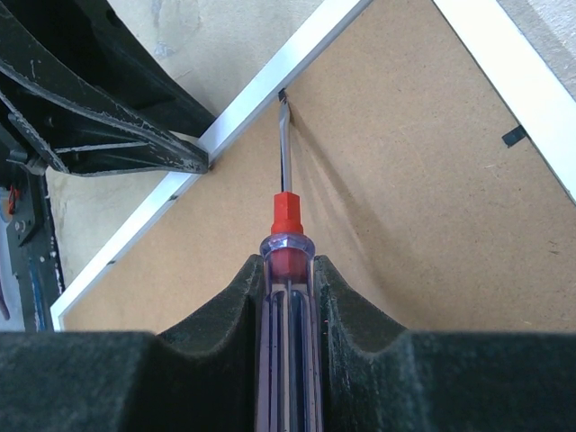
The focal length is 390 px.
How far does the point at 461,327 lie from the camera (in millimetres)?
142

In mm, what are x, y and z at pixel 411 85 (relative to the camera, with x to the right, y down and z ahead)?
(50, -53, 158)

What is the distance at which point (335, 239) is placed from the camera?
0.588ft

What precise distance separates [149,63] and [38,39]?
51 millimetres

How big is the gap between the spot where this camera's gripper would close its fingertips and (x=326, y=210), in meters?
0.043

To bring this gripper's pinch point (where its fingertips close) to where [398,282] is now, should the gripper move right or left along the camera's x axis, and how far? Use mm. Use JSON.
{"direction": "right", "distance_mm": 44}

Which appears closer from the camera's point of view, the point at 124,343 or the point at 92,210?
the point at 124,343

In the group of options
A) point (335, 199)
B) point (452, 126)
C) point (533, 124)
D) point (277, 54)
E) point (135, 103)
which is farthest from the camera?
point (135, 103)

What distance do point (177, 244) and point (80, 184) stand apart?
0.186 m

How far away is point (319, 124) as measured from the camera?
0.187 m

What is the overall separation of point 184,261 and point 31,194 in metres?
0.294

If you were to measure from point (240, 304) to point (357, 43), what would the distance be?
0.441 ft

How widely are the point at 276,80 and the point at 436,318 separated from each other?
136 mm

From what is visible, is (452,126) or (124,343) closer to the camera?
(124,343)

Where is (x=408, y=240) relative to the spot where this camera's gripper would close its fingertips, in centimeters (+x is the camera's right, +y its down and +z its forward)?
(4.8, -0.8, 0.7)

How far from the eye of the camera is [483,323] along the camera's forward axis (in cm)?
13.8

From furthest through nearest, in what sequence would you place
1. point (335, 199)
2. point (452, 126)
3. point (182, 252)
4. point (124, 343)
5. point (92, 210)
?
point (92, 210) → point (182, 252) → point (335, 199) → point (452, 126) → point (124, 343)

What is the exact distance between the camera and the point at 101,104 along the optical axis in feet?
0.613

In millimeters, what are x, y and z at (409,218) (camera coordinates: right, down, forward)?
(49, 1, 157)

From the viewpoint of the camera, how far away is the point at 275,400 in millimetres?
101

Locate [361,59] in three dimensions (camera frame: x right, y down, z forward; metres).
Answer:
(0.033, -0.069, 0.173)

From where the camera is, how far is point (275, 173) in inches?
8.02

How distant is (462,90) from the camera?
0.145 m

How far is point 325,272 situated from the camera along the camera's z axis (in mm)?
120

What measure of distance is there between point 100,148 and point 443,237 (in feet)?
0.582

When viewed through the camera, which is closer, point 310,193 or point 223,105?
point 310,193

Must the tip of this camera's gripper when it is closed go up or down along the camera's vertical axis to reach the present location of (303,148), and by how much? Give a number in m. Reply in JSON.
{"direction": "up", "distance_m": 0.051}
